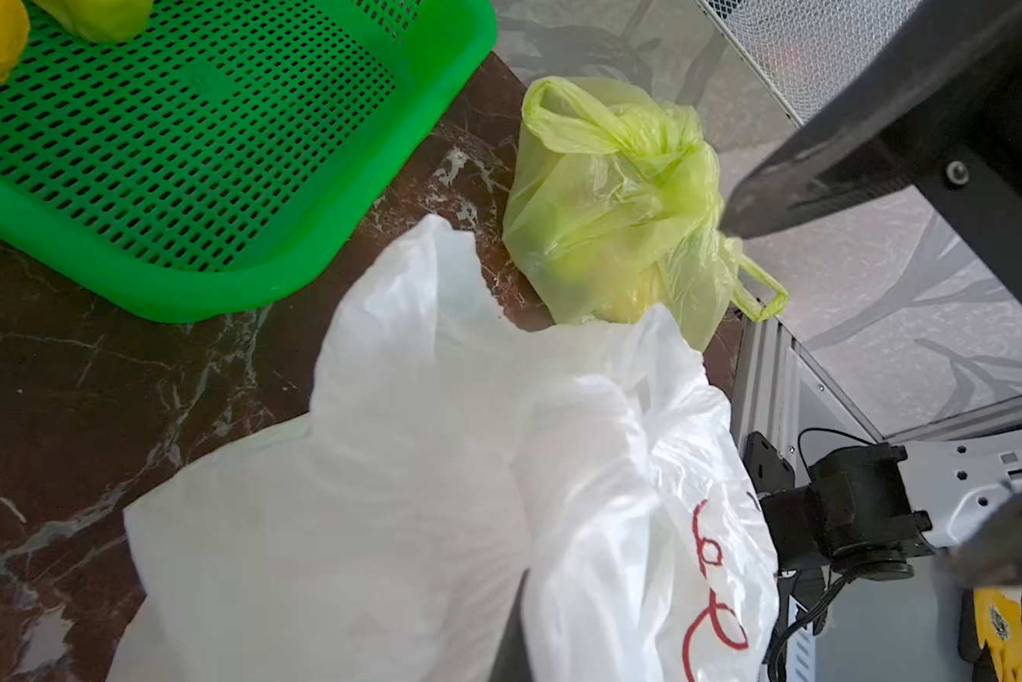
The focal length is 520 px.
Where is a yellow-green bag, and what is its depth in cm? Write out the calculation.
Pixel: (611, 236)
Edge pixels: (519, 267), (718, 167)
Apparent size = √((718 − 519)² + (267 − 167)²) = 223 px
Real size ≈ 17.6 cm
Distance = focal length × real size ÷ apparent size = 520 × 17.6 ÷ 223 = 41.0 cm
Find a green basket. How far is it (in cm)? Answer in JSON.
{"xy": [185, 159], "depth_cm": 31.8}
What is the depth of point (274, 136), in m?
0.36
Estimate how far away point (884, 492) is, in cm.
38.6
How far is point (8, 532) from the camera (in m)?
0.21
